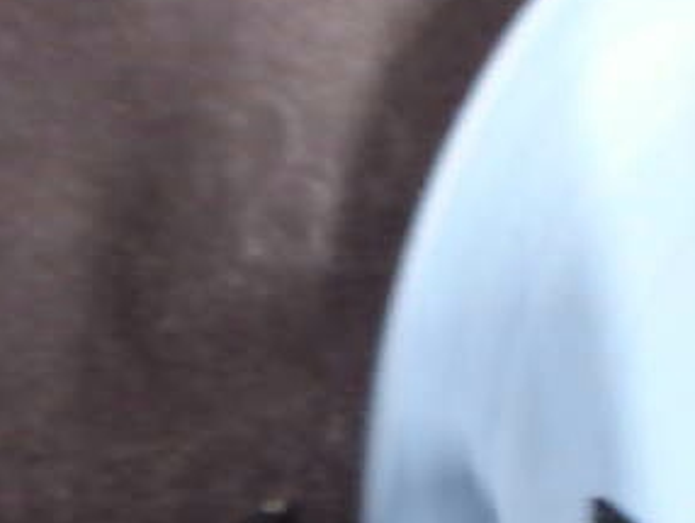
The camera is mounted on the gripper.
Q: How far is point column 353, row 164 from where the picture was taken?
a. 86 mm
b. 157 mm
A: b.
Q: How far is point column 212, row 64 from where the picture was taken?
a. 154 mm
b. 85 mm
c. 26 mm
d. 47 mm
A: a.
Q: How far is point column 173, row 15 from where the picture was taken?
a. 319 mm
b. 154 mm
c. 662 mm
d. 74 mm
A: b.
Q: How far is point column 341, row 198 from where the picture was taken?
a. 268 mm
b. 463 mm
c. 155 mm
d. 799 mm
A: c.
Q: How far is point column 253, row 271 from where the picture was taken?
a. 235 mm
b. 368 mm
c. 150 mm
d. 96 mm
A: c.
